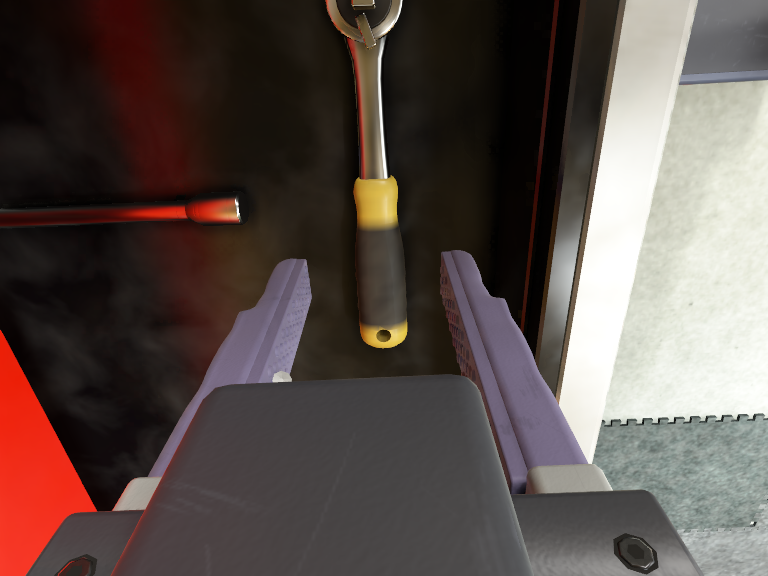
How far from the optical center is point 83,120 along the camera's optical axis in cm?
23.3

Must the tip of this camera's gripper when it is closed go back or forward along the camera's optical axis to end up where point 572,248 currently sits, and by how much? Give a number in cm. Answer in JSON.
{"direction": "forward", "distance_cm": 1.9}

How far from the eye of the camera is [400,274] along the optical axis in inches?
9.94

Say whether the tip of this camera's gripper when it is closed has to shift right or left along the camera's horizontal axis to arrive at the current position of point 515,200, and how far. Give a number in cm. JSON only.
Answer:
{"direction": "right", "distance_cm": 6.9}

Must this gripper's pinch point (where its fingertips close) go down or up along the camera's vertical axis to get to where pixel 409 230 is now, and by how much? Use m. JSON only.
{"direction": "up", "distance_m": 0.029}

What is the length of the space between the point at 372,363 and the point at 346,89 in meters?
0.171

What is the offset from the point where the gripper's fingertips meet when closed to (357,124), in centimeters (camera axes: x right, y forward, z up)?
(-1.0, 5.4, 7.6)

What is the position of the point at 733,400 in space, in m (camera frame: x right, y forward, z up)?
(1.135, 1.455, -0.365)

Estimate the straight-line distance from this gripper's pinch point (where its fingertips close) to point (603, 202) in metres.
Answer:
0.096

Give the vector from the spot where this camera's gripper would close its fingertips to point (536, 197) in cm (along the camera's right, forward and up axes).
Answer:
(6.9, 2.4, 3.4)

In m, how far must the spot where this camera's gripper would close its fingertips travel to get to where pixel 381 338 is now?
0.109

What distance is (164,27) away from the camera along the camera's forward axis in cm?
21.3

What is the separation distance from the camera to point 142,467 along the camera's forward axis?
35.1 centimetres

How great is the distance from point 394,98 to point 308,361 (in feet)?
0.572

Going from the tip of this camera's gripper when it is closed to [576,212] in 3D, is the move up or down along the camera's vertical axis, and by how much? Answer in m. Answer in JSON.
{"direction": "up", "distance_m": 0.026}

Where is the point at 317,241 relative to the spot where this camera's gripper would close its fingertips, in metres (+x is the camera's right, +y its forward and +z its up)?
(-0.036, 0.095, 0.023)

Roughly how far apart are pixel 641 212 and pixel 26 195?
313mm

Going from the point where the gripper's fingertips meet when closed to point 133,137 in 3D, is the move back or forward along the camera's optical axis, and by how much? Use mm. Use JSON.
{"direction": "forward", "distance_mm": 68}

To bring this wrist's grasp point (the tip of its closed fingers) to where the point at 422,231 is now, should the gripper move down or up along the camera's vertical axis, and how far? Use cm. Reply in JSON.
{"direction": "up", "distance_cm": 2.8}

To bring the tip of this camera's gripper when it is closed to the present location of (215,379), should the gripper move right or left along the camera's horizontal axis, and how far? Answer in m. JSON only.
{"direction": "left", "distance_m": 0.035}
